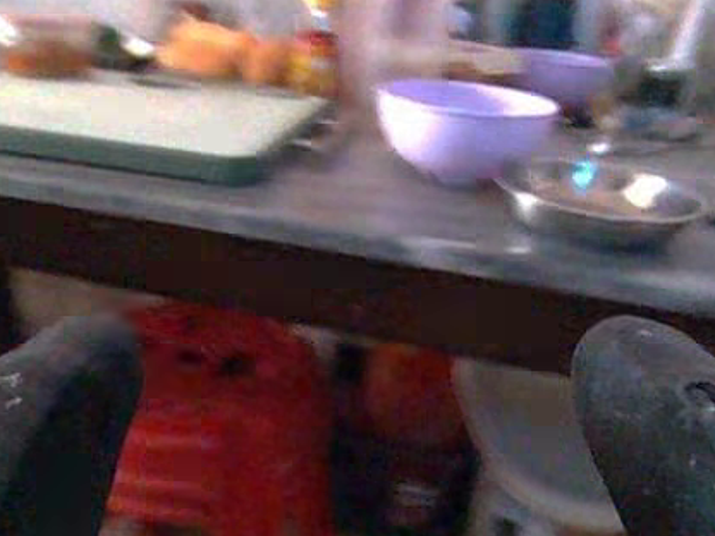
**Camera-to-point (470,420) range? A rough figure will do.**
95 cm

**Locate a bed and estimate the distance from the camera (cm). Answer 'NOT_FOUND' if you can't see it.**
NOT_FOUND

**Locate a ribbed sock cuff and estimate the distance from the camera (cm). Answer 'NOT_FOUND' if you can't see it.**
NOT_FOUND

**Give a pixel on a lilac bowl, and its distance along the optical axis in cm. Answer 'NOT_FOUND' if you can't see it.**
(466,129), 51 cm

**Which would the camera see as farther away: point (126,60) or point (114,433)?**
point (126,60)

